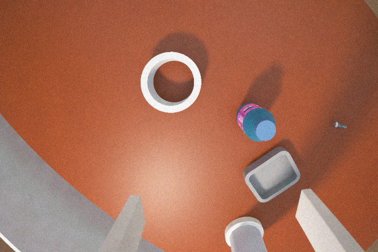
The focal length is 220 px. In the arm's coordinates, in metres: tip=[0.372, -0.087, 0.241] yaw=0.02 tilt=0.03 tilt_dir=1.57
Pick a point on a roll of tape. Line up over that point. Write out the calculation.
Roll of tape: at (150, 88)
Spot straight below the gripper: (205, 108)
Offset right in the image: about -0.093 m
Offset up in the image: about 0.041 m
Image right, in the arm's axes = (cos(yaw), sin(yaw)) = (cos(0.02), sin(0.02)) = (1.000, 0.020)
Image up, in the arm's axes = (-sin(yaw), cos(yaw)) = (-0.020, 1.000)
Move = offset right * image right + offset up * image up = -0.093 * (1.000, 0.020) + 0.041 * (-0.020, 1.000) = (-0.094, 0.039) m
Goal = tip + move = (0.372, -0.087) + (-0.094, 0.039) = (0.278, -0.048) m
Distance to move = sqrt((-0.094)^2 + 0.039^2) = 0.102 m
Lined up before moving (within 0.02 m)? 0.102 >= 0.02, so no
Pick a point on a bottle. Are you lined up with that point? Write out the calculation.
Bottle: at (256, 122)
Spot straight below the gripper: (205, 108)
Offset right in the image: about 0.071 m
Offset up in the image: about -0.007 m
Image right, in the arm's axes = (cos(yaw), sin(yaw)) = (cos(0.02), sin(0.02)) = (1.000, 0.020)
Image up, in the arm's axes = (-sin(yaw), cos(yaw)) = (-0.020, 1.000)
Move = offset right * image right + offset up * image up = 0.071 * (1.000, 0.020) + (-0.007) * (-0.020, 1.000) = (0.071, -0.006) m
Goal = tip + move = (0.372, -0.087) + (0.071, -0.006) = (0.443, -0.093) m
Distance to move = sqrt(0.071^2 + (-0.006)^2) = 0.071 m
Lined up (within 0.02 m)? 0.071 >= 0.02, so no
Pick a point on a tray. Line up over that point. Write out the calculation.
Tray: at (271, 174)
Spot straight below the gripper: (205, 108)
Offset right in the image: about 0.135 m
Offset up in the image: about -0.138 m
Image right, in the arm's axes = (cos(yaw), sin(yaw)) = (cos(0.02), sin(0.02)) = (1.000, 0.020)
Image up, in the arm's axes = (-sin(yaw), cos(yaw)) = (-0.020, 1.000)
Move = offset right * image right + offset up * image up = 0.135 * (1.000, 0.020) + (-0.138) * (-0.020, 1.000) = (0.138, -0.135) m
Goal = tip + move = (0.372, -0.087) + (0.138, -0.135) = (0.510, -0.222) m
Distance to move = sqrt(0.138^2 + (-0.135)^2) = 0.193 m
Lined up before moving (within 0.02 m)? 0.193 >= 0.02, so no
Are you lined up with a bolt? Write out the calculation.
Bolt: at (339, 125)
Spot straight below the gripper: (205, 108)
Offset right in the image: about 0.282 m
Offset up in the image: about -0.034 m
Image right, in the arm's axes = (cos(yaw), sin(yaw)) = (cos(0.02), sin(0.02)) = (1.000, 0.020)
Image up, in the arm's axes = (-sin(yaw), cos(yaw)) = (-0.020, 1.000)
Move = offset right * image right + offset up * image up = 0.282 * (1.000, 0.020) + (-0.034) * (-0.020, 1.000) = (0.283, -0.028) m
Goal = tip + move = (0.372, -0.087) + (0.283, -0.028) = (0.655, -0.115) m
Distance to move = sqrt(0.283^2 + (-0.028)^2) = 0.284 m
Lined up (within 0.02 m)? 0.284 >= 0.02, so no
